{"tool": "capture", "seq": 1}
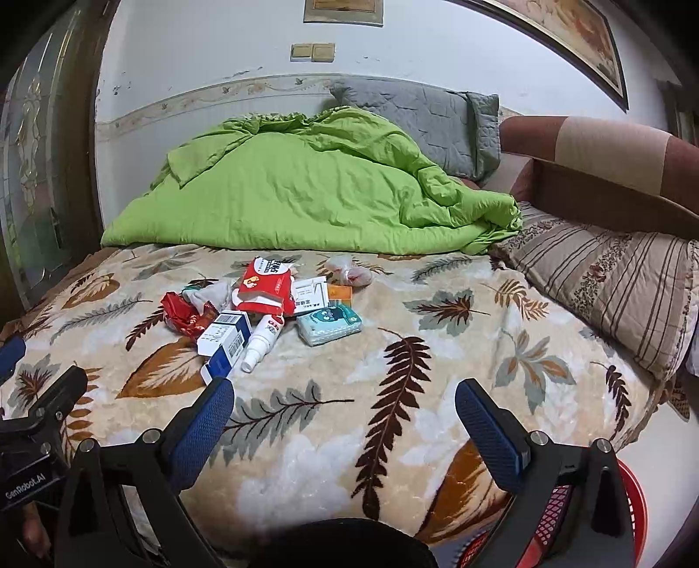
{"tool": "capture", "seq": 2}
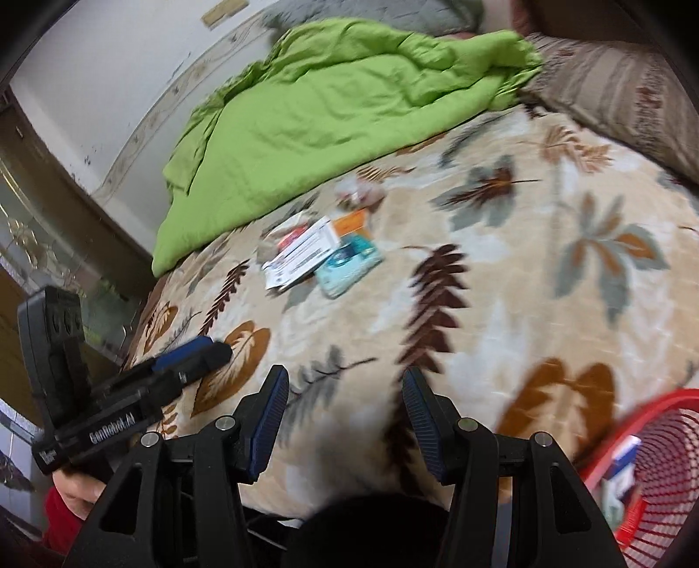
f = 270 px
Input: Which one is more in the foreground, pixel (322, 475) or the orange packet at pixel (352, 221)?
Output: pixel (322, 475)
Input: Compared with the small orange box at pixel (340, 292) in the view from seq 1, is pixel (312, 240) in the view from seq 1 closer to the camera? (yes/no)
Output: No
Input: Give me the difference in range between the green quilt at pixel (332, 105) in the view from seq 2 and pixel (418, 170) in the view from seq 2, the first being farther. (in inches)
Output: 5.3
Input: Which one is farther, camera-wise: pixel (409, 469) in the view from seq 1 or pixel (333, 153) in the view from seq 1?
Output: pixel (333, 153) in the view from seq 1
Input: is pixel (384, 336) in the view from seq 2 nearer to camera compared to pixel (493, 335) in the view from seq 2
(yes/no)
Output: No
